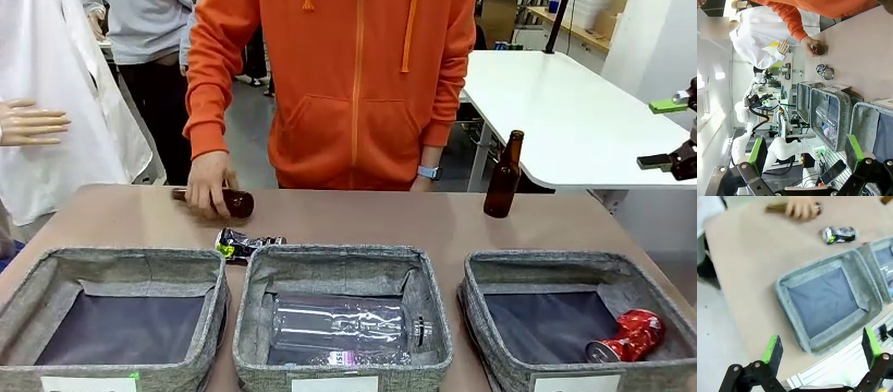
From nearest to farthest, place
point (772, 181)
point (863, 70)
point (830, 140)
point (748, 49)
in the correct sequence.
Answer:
point (863, 70), point (830, 140), point (748, 49), point (772, 181)

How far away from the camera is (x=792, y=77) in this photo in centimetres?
236.0

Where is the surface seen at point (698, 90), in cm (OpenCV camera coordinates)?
(-197.0, -15.2, 255.6)

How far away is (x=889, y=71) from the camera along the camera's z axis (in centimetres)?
36.0

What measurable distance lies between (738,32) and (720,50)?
347.6 cm

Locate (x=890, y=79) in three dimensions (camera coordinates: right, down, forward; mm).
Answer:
(270, -56, 360)

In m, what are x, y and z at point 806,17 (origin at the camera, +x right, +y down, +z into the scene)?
(0.082, -0.638, 1.050)

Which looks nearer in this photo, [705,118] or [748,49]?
[748,49]

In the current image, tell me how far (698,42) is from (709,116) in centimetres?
170.4

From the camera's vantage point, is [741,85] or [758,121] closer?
[758,121]

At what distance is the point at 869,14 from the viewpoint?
1.349 ft

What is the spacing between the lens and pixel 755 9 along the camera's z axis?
99.1 cm

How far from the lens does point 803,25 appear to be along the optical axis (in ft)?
3.48

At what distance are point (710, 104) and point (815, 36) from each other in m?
3.13

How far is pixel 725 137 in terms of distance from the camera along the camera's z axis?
13.557ft

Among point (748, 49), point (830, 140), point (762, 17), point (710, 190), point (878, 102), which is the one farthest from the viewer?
point (748, 49)

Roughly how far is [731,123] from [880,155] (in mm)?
5324

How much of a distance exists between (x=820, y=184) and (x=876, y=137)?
753 mm

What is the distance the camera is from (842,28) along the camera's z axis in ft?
1.96

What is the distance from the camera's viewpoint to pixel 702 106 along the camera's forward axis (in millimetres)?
2766

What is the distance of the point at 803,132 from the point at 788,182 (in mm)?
1647

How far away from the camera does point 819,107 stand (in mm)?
757

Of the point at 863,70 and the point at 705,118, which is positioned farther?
the point at 705,118
